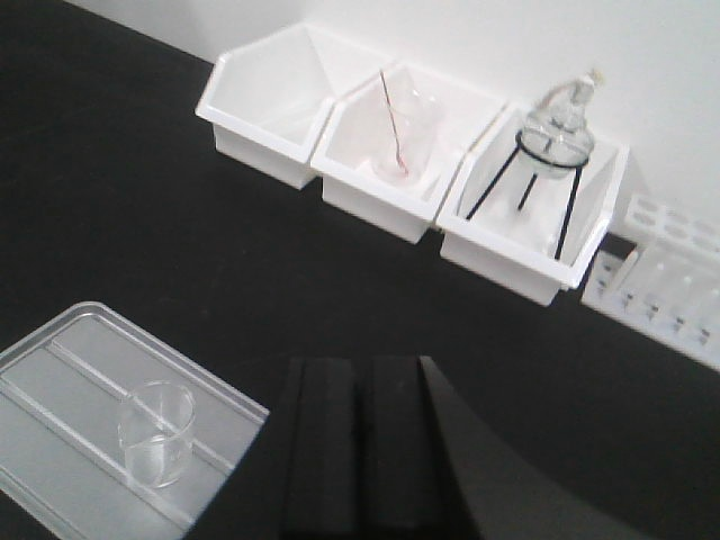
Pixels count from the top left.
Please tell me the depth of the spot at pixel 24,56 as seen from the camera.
about 81.1 centimeters
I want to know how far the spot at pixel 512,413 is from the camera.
about 48.4 centimeters
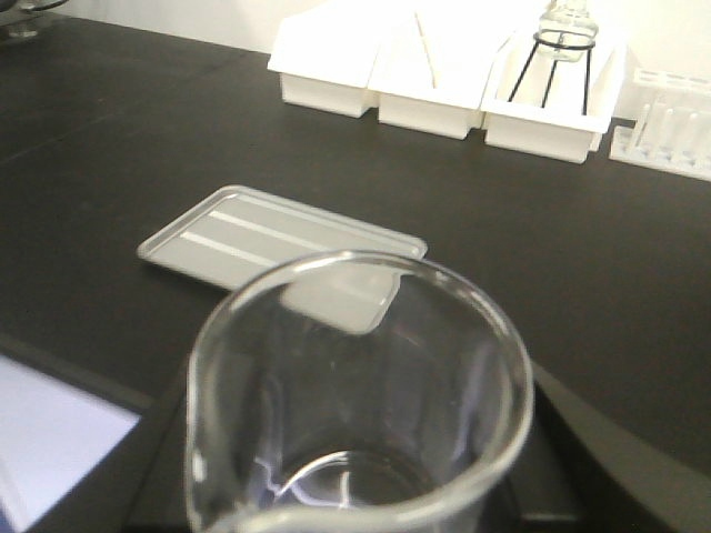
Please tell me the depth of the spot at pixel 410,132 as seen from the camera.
about 77.1 centimeters
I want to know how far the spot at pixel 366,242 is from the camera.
about 53.6 centimeters
